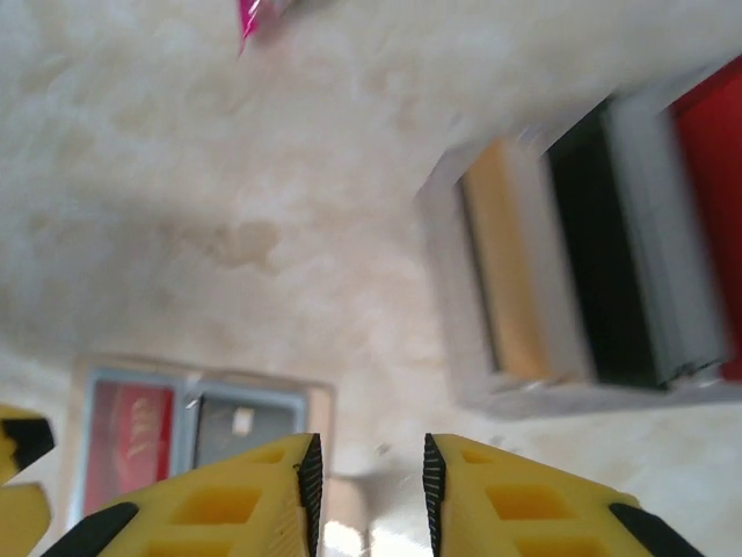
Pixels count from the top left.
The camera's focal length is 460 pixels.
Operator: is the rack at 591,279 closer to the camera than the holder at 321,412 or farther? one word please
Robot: Closer
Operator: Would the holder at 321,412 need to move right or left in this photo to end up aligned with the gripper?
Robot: Right
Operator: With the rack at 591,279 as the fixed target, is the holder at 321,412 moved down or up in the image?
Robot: Up
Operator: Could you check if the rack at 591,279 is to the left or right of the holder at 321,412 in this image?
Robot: Right
